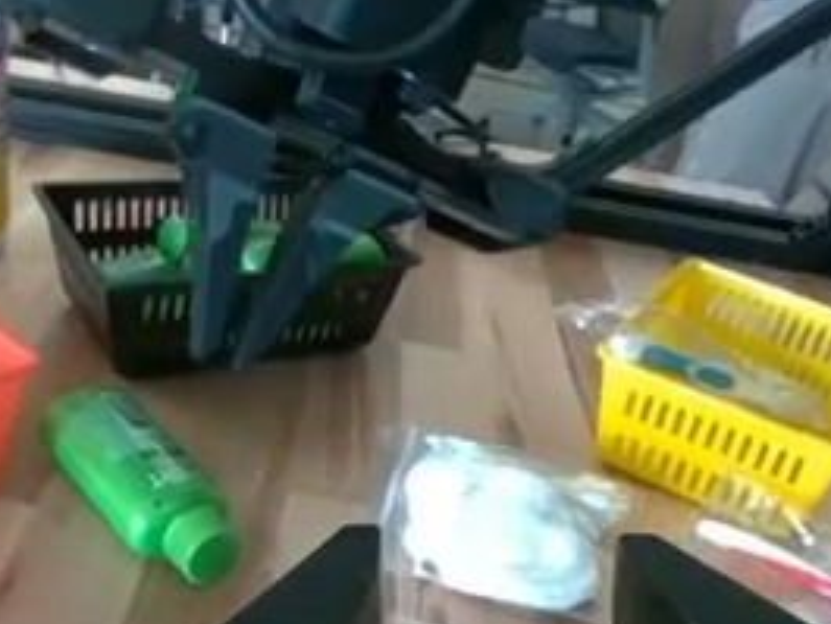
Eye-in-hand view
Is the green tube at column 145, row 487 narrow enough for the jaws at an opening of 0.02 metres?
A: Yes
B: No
B
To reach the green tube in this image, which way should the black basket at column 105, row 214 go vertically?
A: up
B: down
B
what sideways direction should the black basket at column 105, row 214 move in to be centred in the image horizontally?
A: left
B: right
B
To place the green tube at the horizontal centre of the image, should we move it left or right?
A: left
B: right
B
